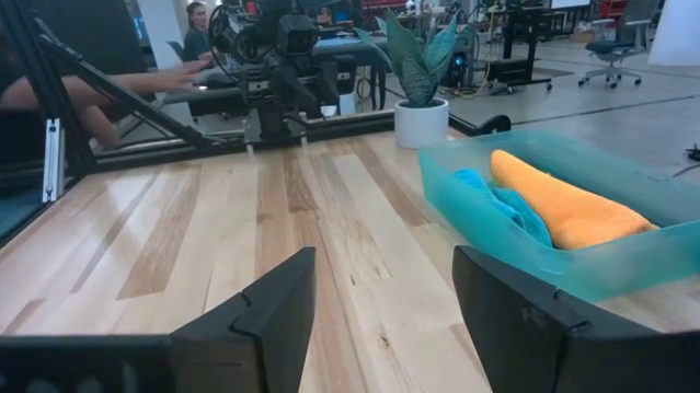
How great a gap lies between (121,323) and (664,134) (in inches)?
118.14

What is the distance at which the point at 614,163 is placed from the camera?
386mm

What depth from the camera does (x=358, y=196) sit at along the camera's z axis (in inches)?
19.11

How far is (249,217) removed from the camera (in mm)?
453

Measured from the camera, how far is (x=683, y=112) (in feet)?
8.695

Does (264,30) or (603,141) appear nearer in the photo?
(264,30)

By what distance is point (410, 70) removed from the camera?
1.865 ft

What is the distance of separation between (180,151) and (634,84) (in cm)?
418.8

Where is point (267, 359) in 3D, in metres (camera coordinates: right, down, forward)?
(-0.015, 0.030, 0.064)

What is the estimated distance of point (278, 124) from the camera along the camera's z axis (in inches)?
26.39

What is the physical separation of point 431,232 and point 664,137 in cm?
266.4

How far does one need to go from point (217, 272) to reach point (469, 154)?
1.136 ft

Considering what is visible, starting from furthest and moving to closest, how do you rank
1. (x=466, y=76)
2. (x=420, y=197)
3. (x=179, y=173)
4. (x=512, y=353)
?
(x=466, y=76) > (x=179, y=173) > (x=420, y=197) > (x=512, y=353)

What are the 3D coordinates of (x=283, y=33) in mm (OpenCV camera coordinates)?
(-98, -238, 516)

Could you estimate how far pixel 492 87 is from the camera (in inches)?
130.20

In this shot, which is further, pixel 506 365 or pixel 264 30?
pixel 264 30

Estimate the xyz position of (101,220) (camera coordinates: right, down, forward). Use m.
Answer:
(-0.332, 0.032, 0.469)

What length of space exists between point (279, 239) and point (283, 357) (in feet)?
1.102

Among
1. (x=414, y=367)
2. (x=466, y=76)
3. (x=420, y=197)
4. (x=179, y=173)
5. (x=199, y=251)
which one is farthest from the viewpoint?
(x=466, y=76)

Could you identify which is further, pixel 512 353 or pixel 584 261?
pixel 584 261

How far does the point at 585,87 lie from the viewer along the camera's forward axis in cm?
342.2

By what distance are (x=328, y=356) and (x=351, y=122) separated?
1.762ft

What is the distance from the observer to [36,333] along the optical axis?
0.295 metres
